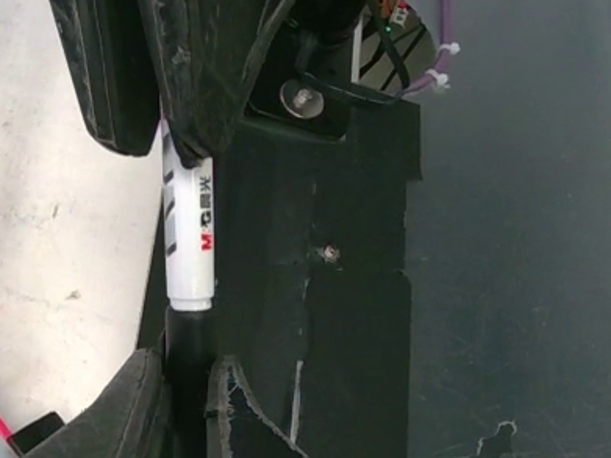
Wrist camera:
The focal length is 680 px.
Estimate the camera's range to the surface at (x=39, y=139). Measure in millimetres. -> It's roughly 372 millimetres from the lens.
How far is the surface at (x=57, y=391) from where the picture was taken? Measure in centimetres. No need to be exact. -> Roughly 32 centimetres.
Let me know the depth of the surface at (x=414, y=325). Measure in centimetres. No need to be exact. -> The depth is 42 centimetres.
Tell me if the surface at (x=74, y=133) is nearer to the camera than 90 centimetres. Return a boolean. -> True
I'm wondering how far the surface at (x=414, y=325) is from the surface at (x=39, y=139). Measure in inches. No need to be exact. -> About 10 inches.
